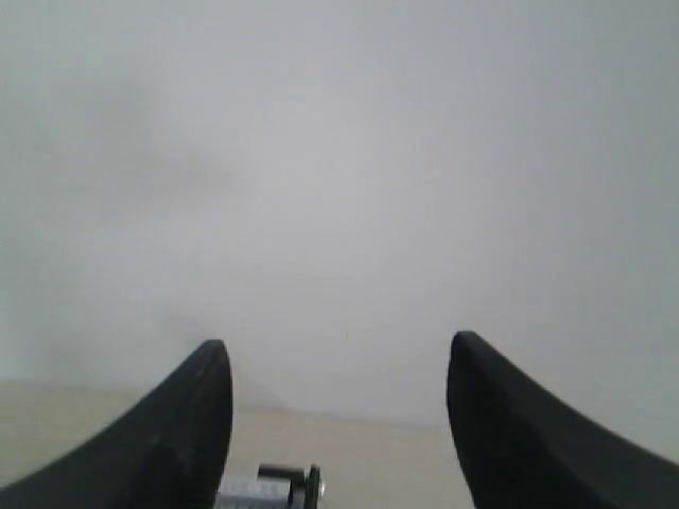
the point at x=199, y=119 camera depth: 0.463 m
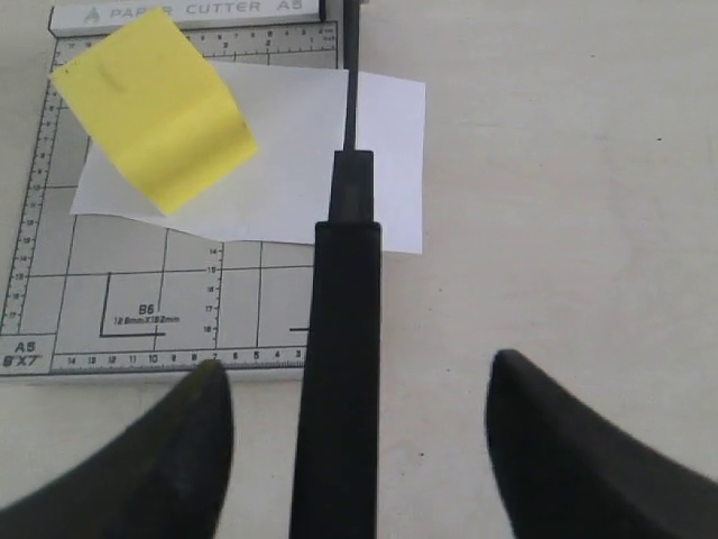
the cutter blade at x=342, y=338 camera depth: 0.133 m
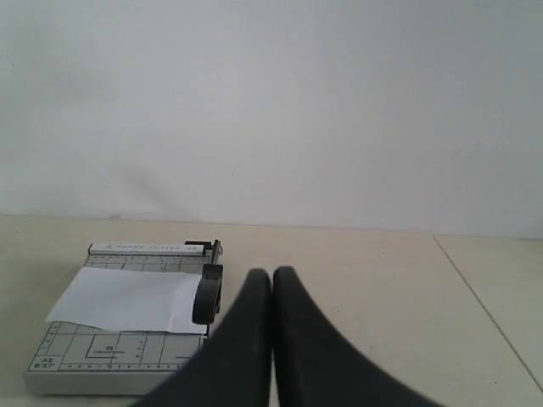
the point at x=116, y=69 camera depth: 0.624 m
